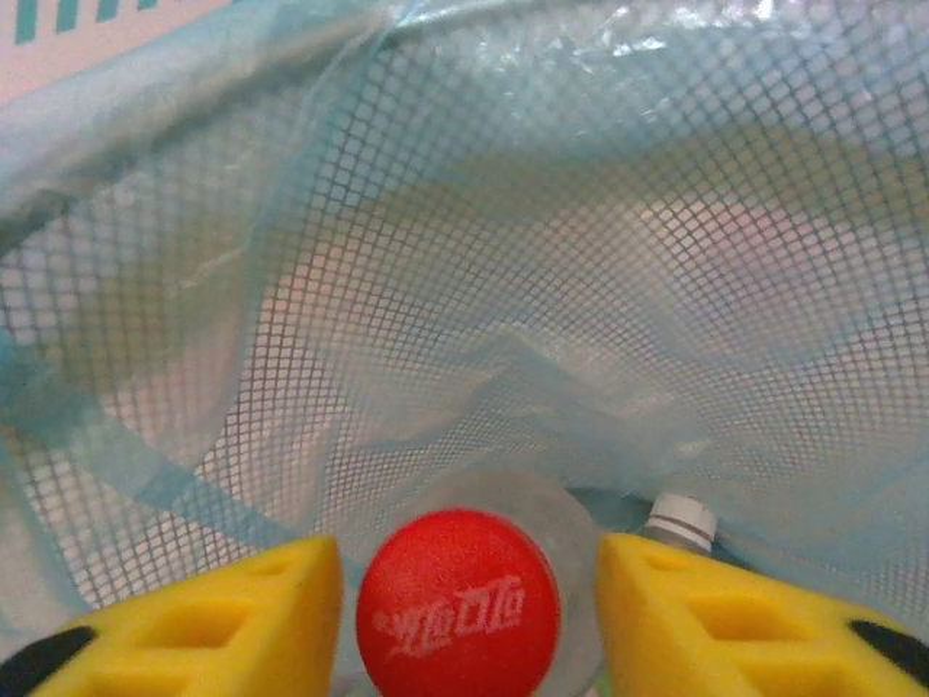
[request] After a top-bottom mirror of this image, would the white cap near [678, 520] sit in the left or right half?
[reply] right
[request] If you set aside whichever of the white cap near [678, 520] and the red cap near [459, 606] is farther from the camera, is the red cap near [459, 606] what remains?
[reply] yes
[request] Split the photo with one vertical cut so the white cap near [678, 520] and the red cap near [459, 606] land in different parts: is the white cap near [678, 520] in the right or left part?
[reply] right
